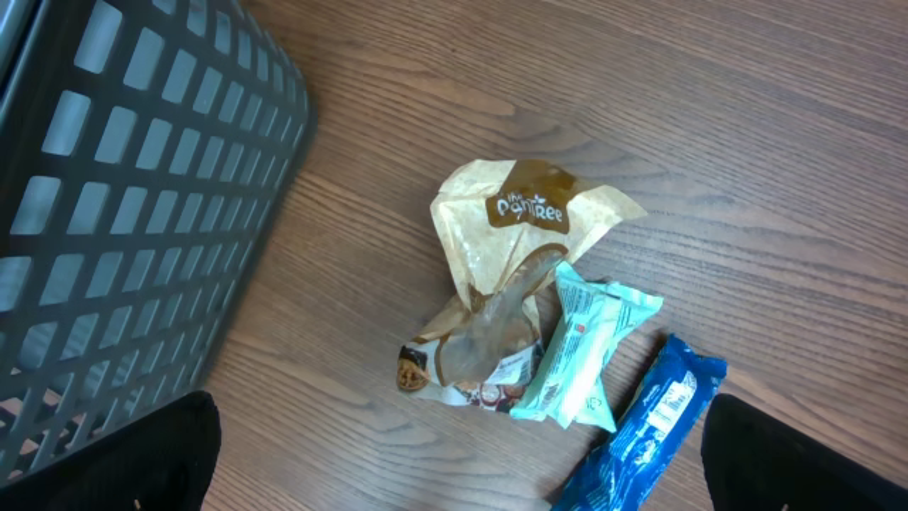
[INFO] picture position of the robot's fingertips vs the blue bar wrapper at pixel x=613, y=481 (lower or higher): higher
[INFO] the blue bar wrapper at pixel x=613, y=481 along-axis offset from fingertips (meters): 0.16
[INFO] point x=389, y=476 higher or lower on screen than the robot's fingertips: lower
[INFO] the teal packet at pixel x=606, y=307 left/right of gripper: right
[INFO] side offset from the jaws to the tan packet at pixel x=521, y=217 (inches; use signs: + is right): 2
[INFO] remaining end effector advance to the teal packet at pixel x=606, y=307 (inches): 8
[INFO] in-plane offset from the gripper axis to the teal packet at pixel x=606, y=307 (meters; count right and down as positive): [0.11, 0.11]
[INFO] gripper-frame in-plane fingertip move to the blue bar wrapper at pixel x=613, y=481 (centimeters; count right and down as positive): [12, 23]
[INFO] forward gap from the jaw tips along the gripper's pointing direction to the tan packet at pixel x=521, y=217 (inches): 9
